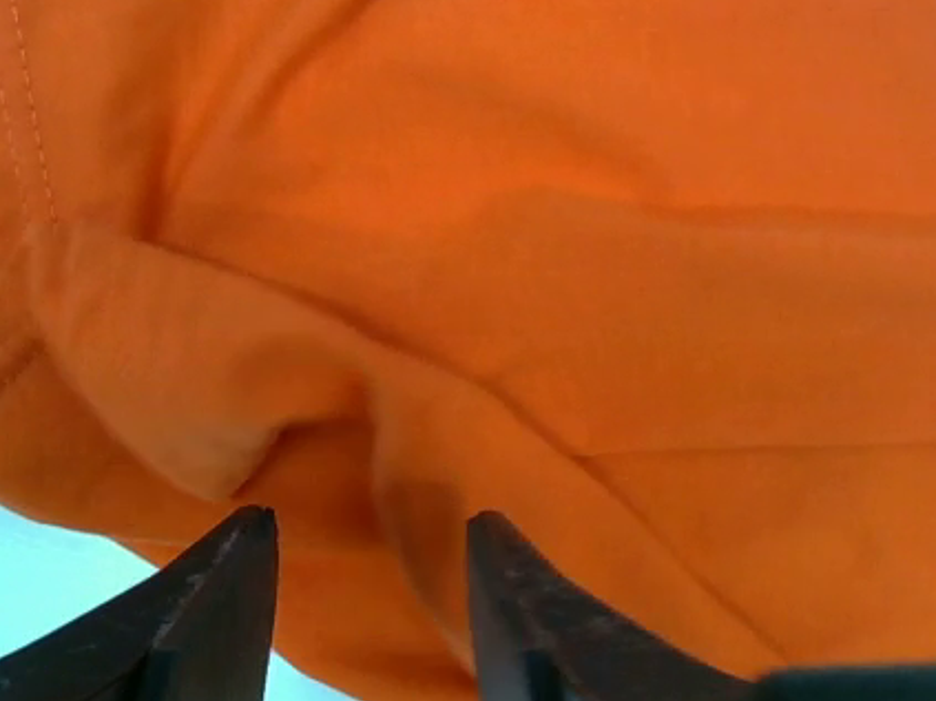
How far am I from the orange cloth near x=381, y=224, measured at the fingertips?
approx 0.070 m

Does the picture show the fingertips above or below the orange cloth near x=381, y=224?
below

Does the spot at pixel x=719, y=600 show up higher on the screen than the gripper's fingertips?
no

